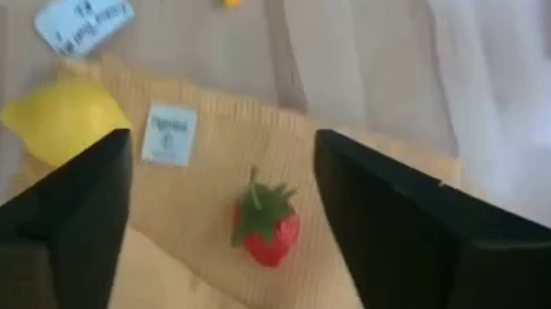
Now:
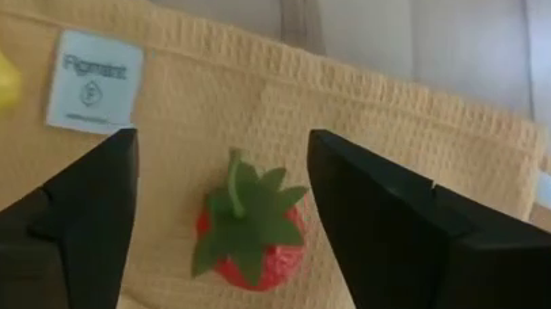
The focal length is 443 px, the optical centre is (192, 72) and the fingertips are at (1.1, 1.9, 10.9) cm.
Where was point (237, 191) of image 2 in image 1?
[257, 194]
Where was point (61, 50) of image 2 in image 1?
[150, 115]
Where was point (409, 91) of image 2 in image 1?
[365, 135]
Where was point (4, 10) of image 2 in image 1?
[120, 93]
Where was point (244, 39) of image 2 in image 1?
[257, 105]
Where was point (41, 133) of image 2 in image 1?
[138, 164]
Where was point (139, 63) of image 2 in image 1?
[194, 121]
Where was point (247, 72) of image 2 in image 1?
[260, 124]
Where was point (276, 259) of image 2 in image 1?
[282, 232]
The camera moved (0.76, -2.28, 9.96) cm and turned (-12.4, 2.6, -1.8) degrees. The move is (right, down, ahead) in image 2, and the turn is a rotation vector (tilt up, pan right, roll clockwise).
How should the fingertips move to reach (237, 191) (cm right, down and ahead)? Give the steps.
Match in image 1: (257, 194)
Lens distortion: small
Corrected for the turn = (257, 194) rotated by (12.4, -2.6, 1.8) degrees = (232, 96)
Shift in y = 96 - 191 = -95 px
Pixels from centre = 96 - 72 = 24 px
Depth = (focal length × move down - pixels from centre × move ahead) / shift = (443 × (-2.28) - 24 × 9.96) / (-95) = (-1010.04 - 239.04) / (-95) = -1249.08 / (-95) = 13.1 cm
Right of the camera = (x - centre x) × depth / focal length = (237 - 192) × 13.1 / 443 = 1.3 cm
Down from the camera = (y - centre y) × depth / focal length = (191 - 72) × 13.1 / 443 = 3.5 cm
From the fingertips = (right, down, depth) - fingertips = (1.3, 3.5, 13.1) - (1.1, 1.9, 10.9) = (0.2, 1.6, 2.2) cm
Between the fingers? no
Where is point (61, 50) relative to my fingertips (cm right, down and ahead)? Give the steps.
Match in image 1: (150, 115)
Lens distortion: small
Corrected for the turn = (150, 115) rotated by (12.4, -2.6, 1.8) degrees = (130, 17)
Shift in x = 130 - 61 = 69 px
Pixels from centre = 130 - 192 = -62 px
Depth = (focal length × move right - pixels from centre × move ahead) / shift = (443 × 0.76 - (-62) × 9.96) / 69 = (336.68 - (-617.52)) / 69 = 954.2 / 69 = 13.8 cm
Right of the camera = (x - centre x) × depth / focal length = (61 - 192) × 13.8 / 443 = -4.1 cm
Down from the camera = (y - centre y) × depth / focal length = (50 - 72) × 13.8 / 443 = -0.7 cm
From the fingertips = (right, down, depth) - fingertips = (-4.1, -0.7, 13.8) - (1.1, 1.9, 10.9) = (-5.2, -2.6, 2.9) cm
Between the fingers? no
